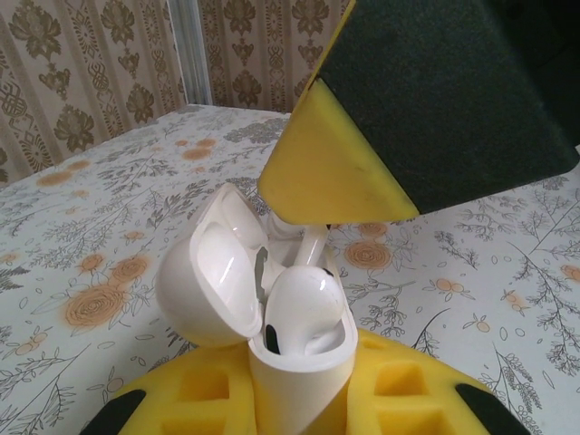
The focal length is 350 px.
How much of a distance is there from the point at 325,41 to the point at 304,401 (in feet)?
2.141

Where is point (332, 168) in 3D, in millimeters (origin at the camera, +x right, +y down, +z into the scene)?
(8, -11, 75)

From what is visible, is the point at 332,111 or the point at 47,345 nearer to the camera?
the point at 332,111

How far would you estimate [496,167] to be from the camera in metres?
0.070

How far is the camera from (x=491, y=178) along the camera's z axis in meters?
0.071

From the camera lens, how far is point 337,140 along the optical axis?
0.071 m

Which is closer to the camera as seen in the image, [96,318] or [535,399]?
[535,399]

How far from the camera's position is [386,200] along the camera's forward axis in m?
0.074

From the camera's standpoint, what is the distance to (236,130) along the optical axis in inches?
22.67

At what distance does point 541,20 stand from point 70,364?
0.278 meters

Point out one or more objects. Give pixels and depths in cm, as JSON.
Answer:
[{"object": "charging case", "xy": [299, 362], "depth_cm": 6.0}, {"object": "lid", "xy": [204, 285], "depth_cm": 5.5}]

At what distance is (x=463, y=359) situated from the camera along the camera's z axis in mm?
218

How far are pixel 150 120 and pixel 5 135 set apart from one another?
257mm

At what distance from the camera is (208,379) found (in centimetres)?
6.9

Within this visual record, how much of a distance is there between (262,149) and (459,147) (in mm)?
452

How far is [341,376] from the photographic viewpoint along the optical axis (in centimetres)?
6.2

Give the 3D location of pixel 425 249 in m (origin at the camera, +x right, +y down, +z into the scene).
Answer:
(0.116, 0.028, 0.308)

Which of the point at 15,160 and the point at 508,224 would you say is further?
the point at 15,160
